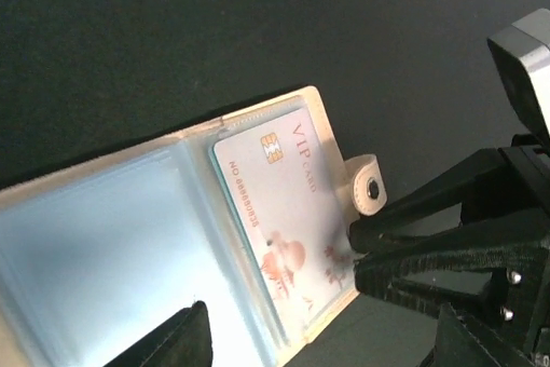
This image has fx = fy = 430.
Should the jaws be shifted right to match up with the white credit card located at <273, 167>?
No
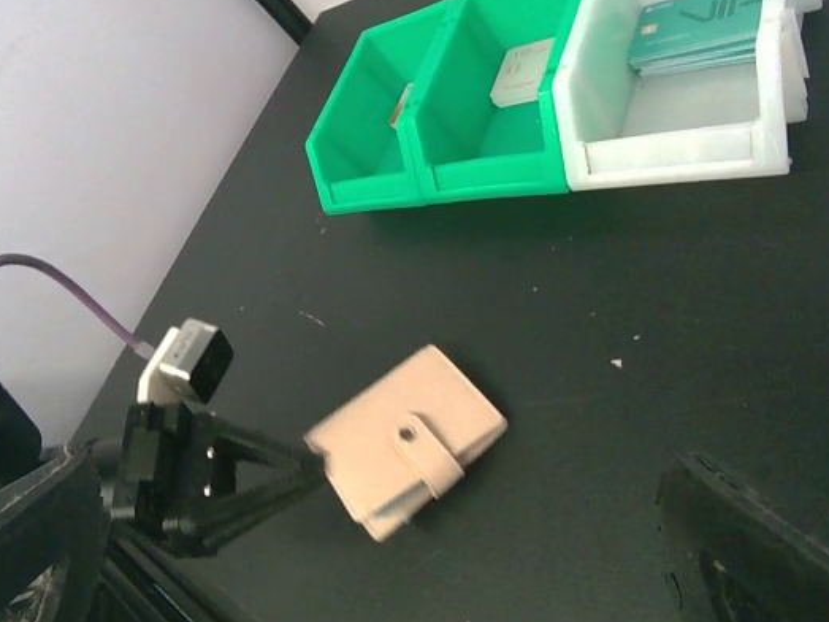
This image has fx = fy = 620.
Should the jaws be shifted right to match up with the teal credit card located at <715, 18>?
Yes
